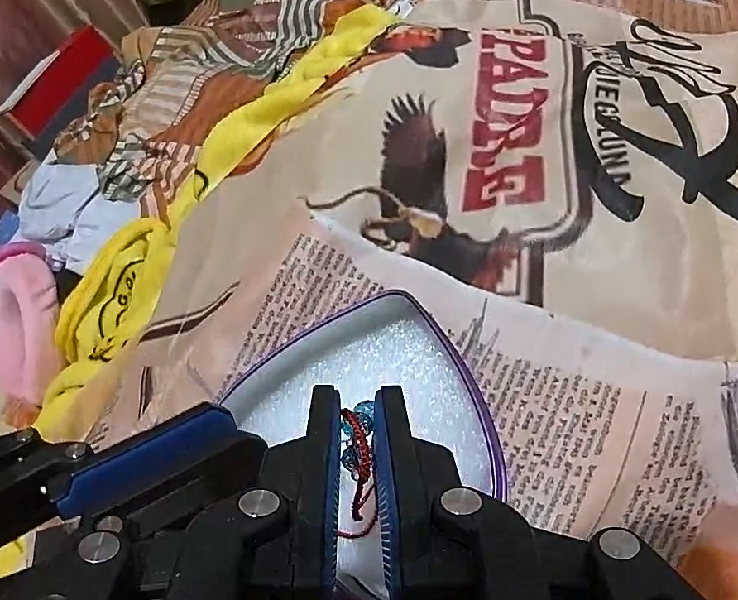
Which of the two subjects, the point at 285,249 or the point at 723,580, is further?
the point at 285,249

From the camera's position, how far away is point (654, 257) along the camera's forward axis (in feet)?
0.587

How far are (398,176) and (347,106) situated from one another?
54 mm

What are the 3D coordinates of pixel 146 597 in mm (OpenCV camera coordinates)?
(-32, 45, 61)

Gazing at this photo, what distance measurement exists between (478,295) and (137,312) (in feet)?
1.058

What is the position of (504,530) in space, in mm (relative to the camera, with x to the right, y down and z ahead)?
(21, 36, 73)

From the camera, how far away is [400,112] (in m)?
0.239

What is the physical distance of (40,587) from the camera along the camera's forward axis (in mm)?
52

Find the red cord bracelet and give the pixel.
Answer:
(356, 459)

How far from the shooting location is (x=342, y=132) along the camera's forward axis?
9.41 inches

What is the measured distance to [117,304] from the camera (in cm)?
49.8

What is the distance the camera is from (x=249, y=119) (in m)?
0.388

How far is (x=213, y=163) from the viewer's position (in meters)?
0.395

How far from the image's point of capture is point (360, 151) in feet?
0.758

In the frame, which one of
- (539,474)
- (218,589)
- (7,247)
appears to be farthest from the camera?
(7,247)

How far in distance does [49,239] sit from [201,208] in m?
0.450

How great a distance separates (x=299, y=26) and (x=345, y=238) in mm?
706

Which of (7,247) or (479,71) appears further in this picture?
(7,247)
